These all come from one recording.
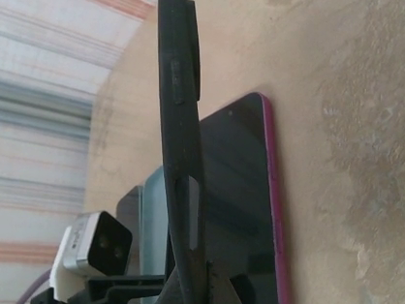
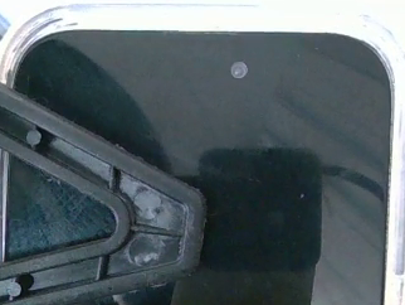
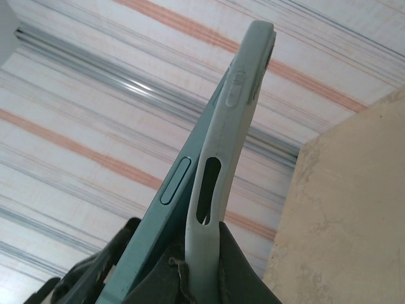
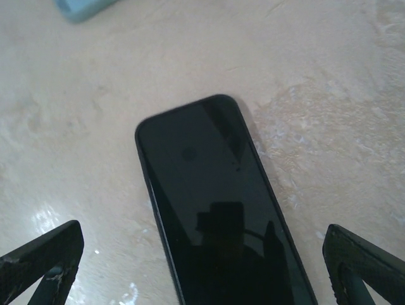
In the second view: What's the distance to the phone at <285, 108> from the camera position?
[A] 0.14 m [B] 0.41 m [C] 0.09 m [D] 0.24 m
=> [C]
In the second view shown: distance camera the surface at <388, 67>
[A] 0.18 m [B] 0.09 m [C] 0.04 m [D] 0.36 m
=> [B]
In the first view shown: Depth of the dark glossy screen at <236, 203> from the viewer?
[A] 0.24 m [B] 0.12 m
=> [A]
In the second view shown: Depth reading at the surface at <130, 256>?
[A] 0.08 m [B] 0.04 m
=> [A]
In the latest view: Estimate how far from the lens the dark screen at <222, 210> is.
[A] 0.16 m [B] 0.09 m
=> [A]
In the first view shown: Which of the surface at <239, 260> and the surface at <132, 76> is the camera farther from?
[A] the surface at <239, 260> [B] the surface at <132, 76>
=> [B]
